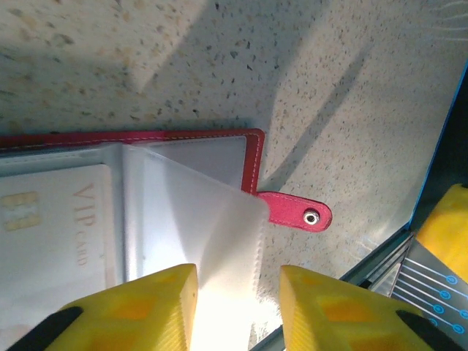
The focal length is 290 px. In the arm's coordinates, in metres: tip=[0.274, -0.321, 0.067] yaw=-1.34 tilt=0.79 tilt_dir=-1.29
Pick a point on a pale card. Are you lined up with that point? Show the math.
Pale card: pixel (55, 234)
Going straight down, the gripper lands at: (152, 214)
Offset right in the image ≈ -0.040 m
Offset up in the image ≈ 0.015 m, ignoring height (the point only appears below the landing spot because of the viewpoint)
Image right, in the arm's axes = (cos(yaw), sin(yaw)) = (cos(-1.34), sin(-1.34)) = (0.229, -0.973)
Image up, in the arm's axes = (-sin(yaw), cos(yaw)) = (0.973, 0.229)
Move = offset right · image right + offset up · image up = -0.040 · (0.229, -0.973) + 0.015 · (0.973, 0.229) = (0.005, 0.042) m
Goal = tip + move = (0.274, -0.321) + (0.005, 0.042) = (0.279, -0.279) m
Distance to move = √(0.005² + 0.042²) = 0.042 m
Lined up (within 0.02 m)? 0.042 ≥ 0.02, so no
